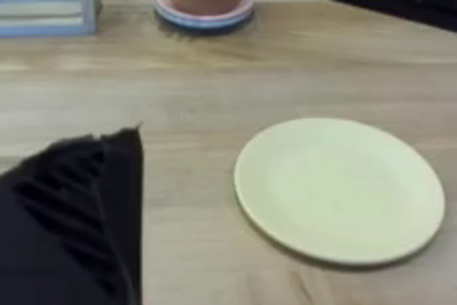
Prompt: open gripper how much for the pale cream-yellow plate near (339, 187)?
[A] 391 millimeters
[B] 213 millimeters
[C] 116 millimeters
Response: [C]

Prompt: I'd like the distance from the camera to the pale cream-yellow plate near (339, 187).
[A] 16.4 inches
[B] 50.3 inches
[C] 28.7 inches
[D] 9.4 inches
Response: [A]

